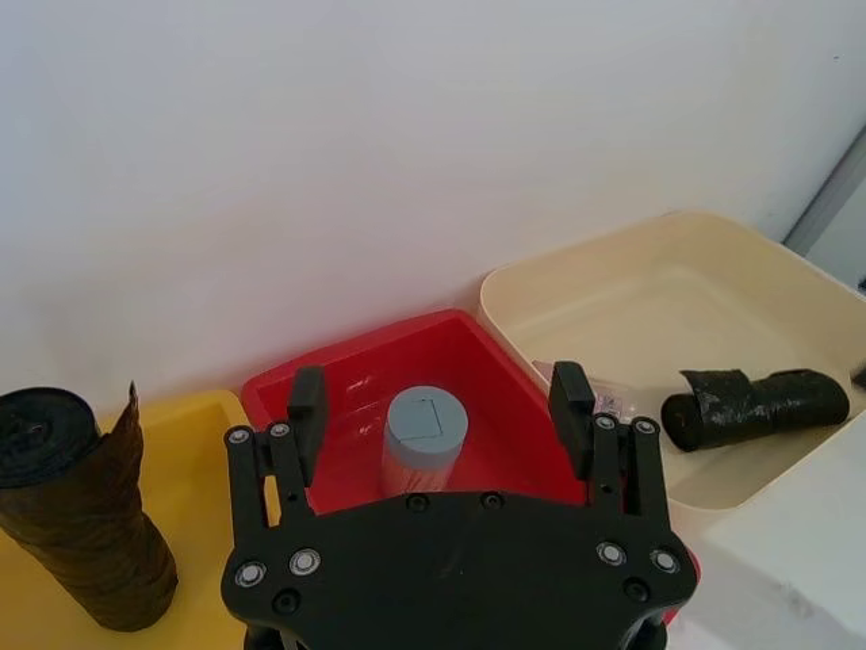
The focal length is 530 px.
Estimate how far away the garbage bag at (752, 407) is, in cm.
46.0
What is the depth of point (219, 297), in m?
0.324
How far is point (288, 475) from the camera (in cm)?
14.0
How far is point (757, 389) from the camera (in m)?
0.461
